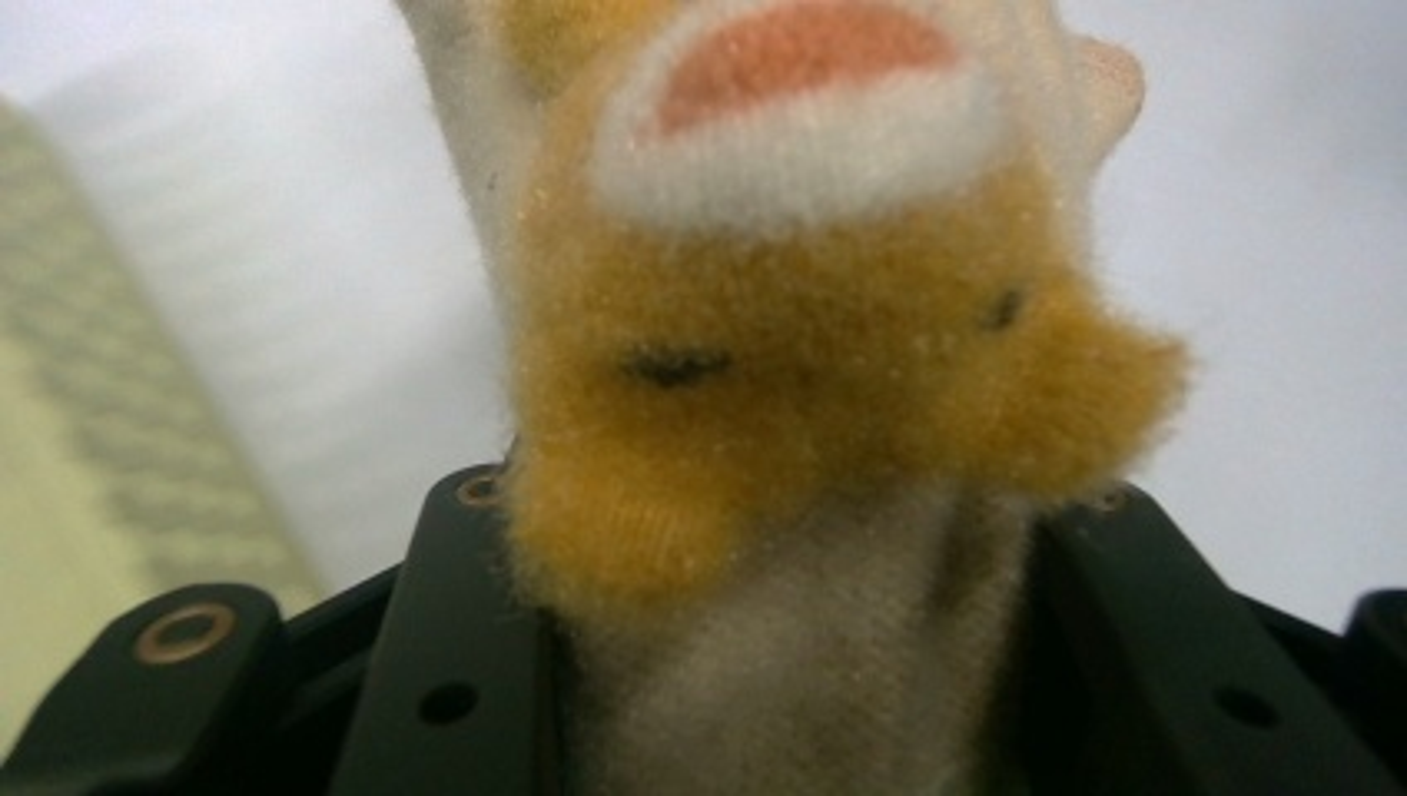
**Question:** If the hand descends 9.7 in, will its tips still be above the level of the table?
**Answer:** no

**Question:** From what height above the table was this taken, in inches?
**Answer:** It's 8.1 in up.

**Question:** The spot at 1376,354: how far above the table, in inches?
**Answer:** It's 0.0 in up.

